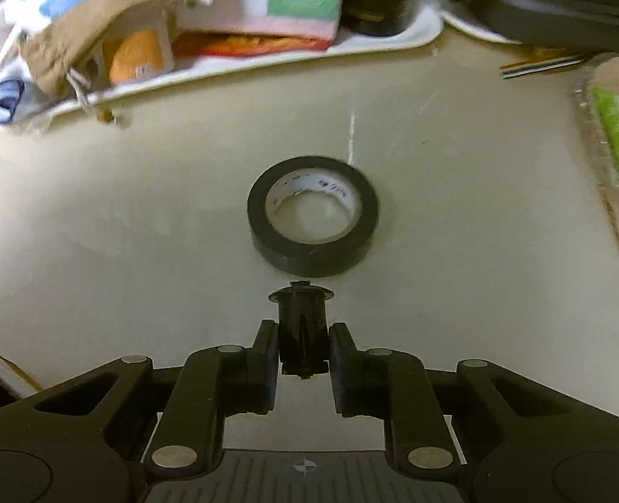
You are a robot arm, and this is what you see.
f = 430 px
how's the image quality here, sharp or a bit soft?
a bit soft and grainy
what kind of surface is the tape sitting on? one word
table
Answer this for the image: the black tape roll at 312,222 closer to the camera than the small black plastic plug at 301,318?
Nope
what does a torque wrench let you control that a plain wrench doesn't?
how tightly a bolt is turned
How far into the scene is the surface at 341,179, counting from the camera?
About 251 mm.
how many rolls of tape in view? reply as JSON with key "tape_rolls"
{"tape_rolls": 1}
